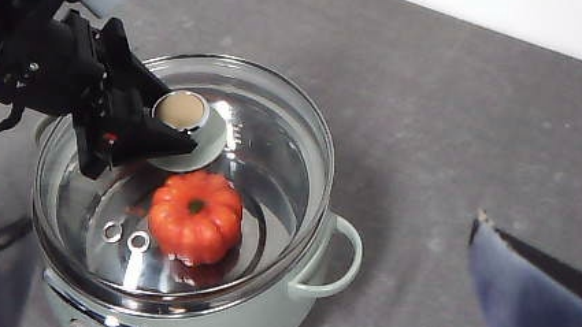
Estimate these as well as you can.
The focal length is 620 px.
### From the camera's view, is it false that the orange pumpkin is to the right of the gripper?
yes

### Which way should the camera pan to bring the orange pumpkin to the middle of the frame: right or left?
left

